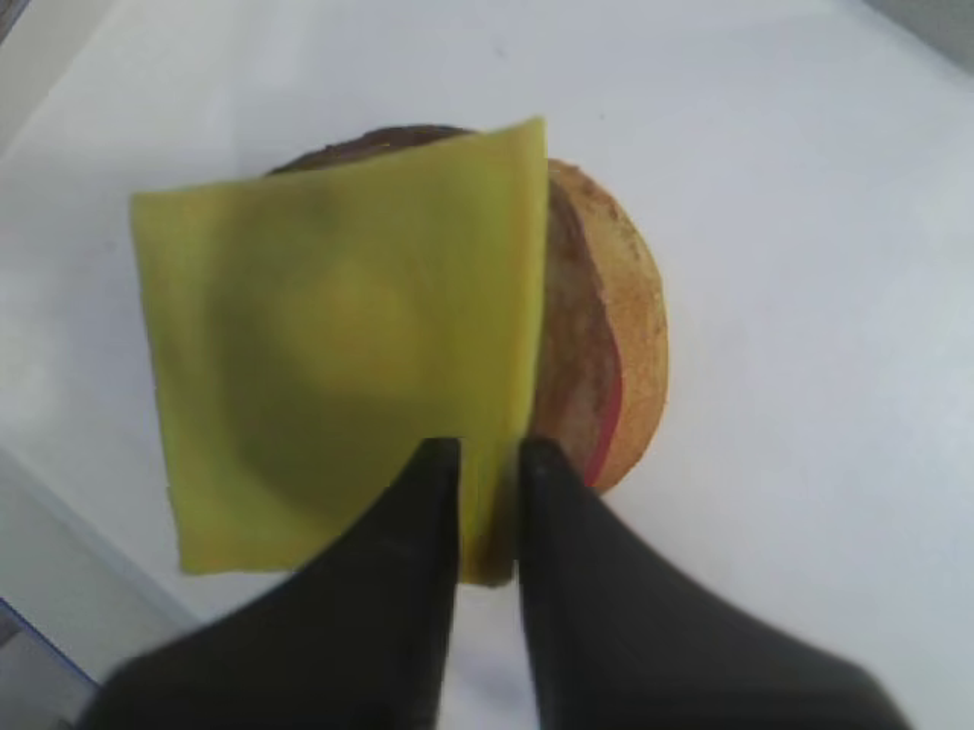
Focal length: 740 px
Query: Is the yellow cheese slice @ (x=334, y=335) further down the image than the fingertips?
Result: No.
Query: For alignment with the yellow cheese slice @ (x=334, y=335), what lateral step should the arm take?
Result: Measured left/right from the fingertips, the yellow cheese slice @ (x=334, y=335) sits 0.030m to the left.
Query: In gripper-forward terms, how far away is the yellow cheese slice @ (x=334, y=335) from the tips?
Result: Depth-wise, along the approach, the yellow cheese slice @ (x=334, y=335) lies in front of the fingers by 0.030m.
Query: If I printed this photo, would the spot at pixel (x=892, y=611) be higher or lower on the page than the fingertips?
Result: The spot at pixel (x=892, y=611) is lower in the photo.
